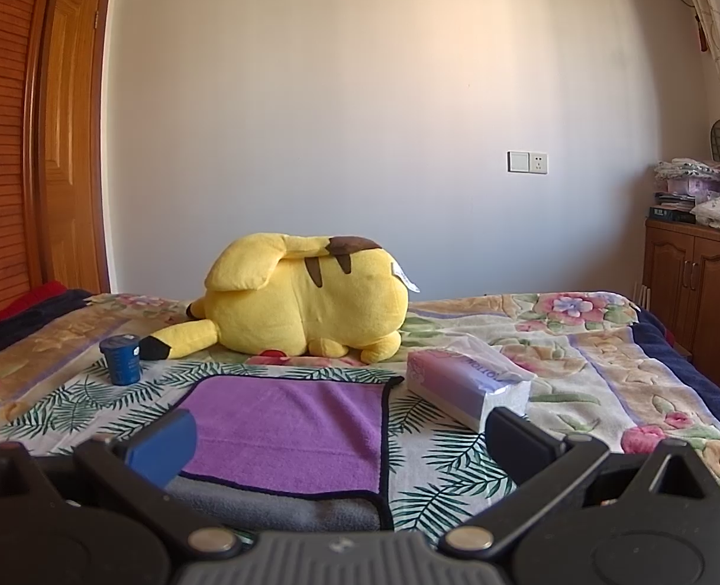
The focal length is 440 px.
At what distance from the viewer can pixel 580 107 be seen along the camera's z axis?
1534 mm

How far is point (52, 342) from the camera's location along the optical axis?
69.6 cm

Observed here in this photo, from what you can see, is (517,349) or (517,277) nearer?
(517,349)

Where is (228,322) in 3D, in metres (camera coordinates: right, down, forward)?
(-0.229, 0.052, 0.742)

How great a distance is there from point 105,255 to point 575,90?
2.207 meters

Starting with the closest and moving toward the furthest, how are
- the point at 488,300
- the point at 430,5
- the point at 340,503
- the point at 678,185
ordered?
1. the point at 340,503
2. the point at 488,300
3. the point at 678,185
4. the point at 430,5

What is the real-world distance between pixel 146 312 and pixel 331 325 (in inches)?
19.86

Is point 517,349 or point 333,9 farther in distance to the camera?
point 333,9

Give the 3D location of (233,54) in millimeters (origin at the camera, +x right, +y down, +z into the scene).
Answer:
(-526, -1024, 1621)

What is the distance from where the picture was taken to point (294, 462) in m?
0.414

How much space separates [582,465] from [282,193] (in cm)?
175.9

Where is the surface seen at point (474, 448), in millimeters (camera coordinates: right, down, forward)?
(126, 168, 445)

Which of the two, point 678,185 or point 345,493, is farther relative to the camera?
point 678,185

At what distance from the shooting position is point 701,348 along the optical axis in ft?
3.878

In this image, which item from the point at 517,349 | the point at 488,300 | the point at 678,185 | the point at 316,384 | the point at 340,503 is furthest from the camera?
the point at 678,185

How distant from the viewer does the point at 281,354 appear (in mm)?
751

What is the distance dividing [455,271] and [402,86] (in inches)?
30.63

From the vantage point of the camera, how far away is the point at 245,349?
747 mm

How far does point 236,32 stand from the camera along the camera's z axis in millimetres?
1598

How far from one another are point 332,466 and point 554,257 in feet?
5.080

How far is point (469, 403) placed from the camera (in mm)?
484

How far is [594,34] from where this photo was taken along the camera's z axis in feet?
4.751

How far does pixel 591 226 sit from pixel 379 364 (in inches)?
52.67
